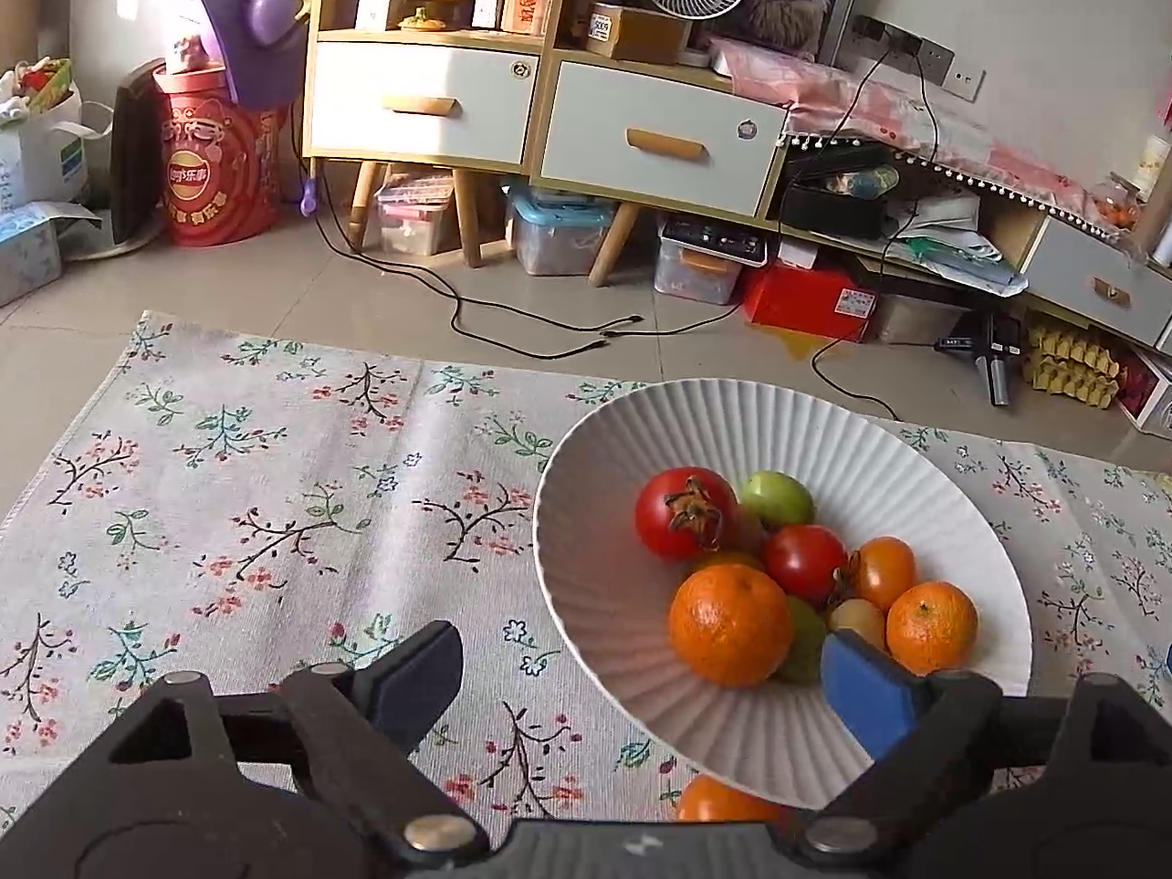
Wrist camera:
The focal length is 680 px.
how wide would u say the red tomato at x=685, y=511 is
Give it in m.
Just about 0.037 m.

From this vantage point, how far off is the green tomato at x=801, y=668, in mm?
Close to 241 mm.

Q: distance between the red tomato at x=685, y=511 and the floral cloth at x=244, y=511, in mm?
Somewhere around 184 mm.

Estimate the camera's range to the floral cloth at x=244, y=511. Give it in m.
Approximately 0.254 m.

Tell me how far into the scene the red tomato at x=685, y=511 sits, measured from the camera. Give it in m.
Roughly 0.240 m from the viewpoint.

